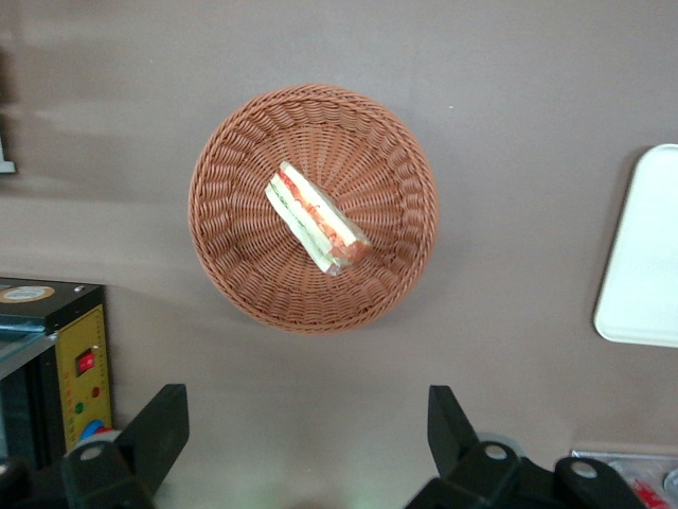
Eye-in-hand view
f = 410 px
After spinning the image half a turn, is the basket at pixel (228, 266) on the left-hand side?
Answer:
No
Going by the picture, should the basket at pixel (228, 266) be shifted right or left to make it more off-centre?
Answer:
Left
